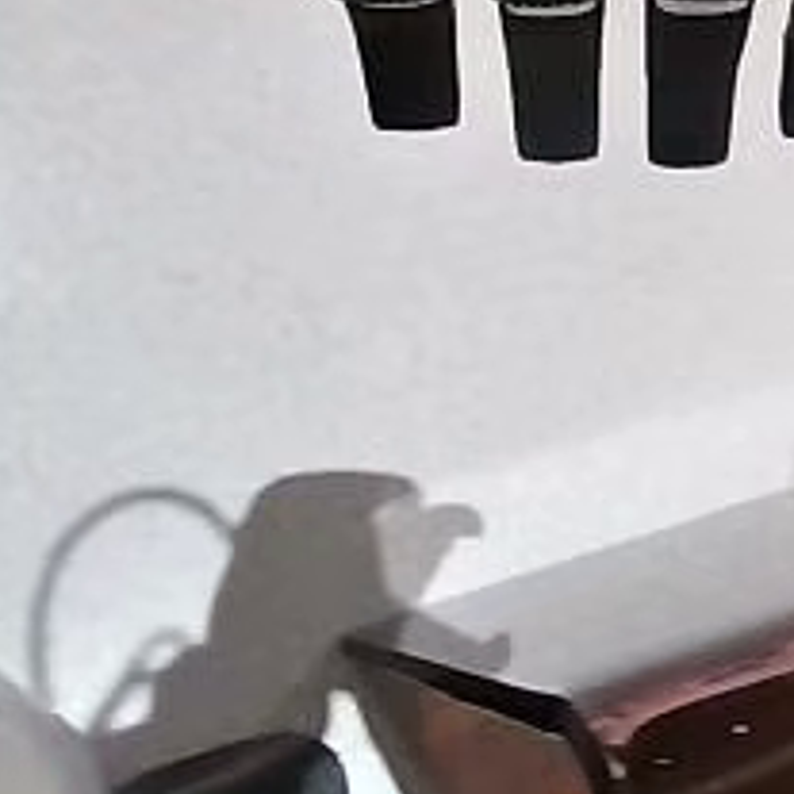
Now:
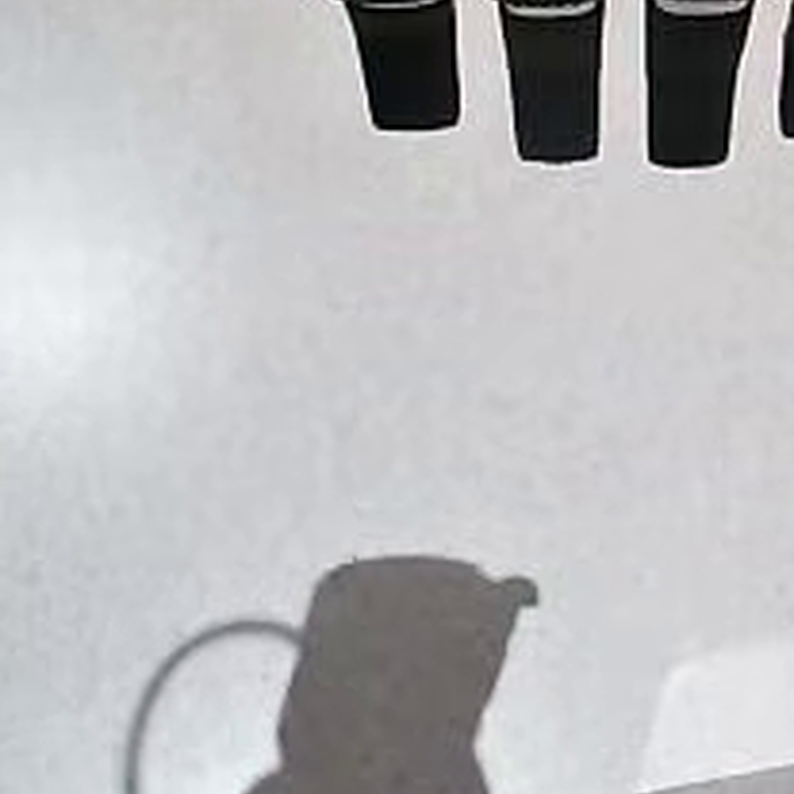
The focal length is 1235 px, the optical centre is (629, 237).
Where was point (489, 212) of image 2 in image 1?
[145, 82]
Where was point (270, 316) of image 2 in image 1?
out of view
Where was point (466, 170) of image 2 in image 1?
[116, 39]
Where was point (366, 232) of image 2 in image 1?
[7, 112]
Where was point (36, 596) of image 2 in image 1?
out of view
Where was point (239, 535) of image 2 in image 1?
out of view
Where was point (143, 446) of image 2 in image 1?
out of view
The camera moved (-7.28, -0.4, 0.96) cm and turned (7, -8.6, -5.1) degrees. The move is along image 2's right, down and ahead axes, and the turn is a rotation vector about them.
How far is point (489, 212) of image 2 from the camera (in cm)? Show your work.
Same point in image 1: (145, 82)
Lens distortion: small
Corrected for the turn = (145, 82) rotated by (-7, 8.6, 5.1) degrees = (360, 205)
Parallax in x = 360 - 489 = -129 px
Pixels from centre = 360 - 629 = -269 px
Depth = (focal length × move right - pixels from centre × move ahead) / parallax = (1235 × (-7.28) - (-269) × 0.96) / (-129) = (-8990.8 - (-258.24)) / (-129) = -8732.56 / (-129) = 67.7 cm
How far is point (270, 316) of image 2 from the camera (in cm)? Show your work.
Same point in image 1: out of view, so can't triangulate
Estimated depth ≈ 63.3 cm
